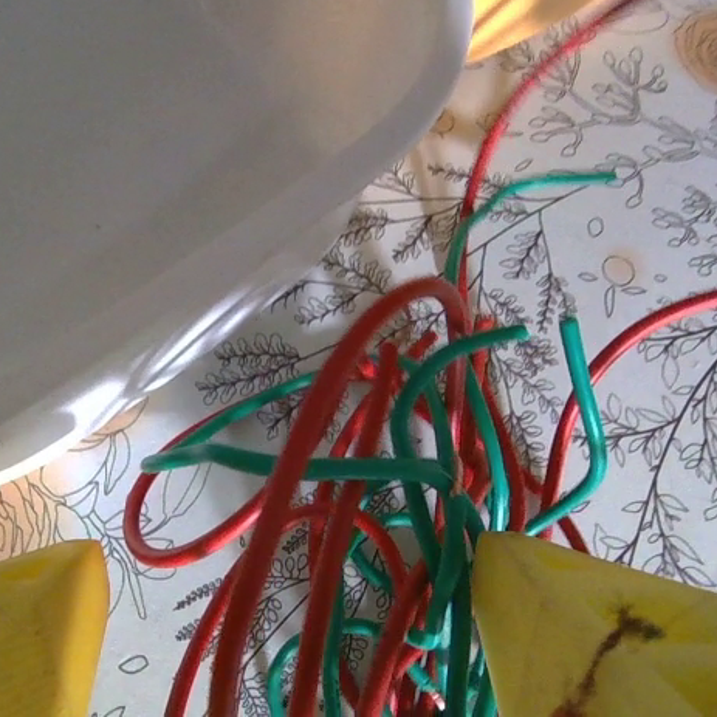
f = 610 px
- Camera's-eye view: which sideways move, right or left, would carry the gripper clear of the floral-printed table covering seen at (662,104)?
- left
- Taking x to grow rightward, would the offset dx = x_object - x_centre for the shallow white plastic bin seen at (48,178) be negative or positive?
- negative
